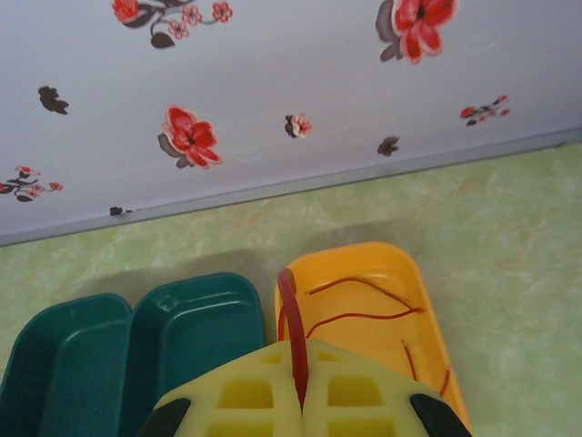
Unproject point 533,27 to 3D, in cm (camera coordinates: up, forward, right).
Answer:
(21.8, 40.0, 27.4)

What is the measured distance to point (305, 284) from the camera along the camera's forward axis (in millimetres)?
452

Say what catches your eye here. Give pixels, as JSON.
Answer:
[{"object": "red cable", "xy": [289, 309]}]

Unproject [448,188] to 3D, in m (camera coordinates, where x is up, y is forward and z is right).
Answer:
(0.045, 0.506, 0.223)

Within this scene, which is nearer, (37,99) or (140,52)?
(140,52)

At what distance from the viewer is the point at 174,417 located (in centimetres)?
5.9

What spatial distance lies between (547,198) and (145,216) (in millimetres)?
618

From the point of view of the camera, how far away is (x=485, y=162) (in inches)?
20.26

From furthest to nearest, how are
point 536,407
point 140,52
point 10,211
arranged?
point 10,211, point 140,52, point 536,407

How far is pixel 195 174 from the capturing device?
57.1 centimetres

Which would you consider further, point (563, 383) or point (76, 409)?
point (76, 409)

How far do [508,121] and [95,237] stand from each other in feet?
2.23

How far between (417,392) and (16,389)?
54.2 cm

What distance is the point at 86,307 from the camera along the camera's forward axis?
1.535 ft

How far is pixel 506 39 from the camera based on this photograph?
0.41 metres

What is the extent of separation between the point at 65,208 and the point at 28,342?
256 millimetres

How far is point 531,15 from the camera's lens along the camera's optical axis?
0.39 m

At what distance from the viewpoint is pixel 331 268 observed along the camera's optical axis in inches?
17.39
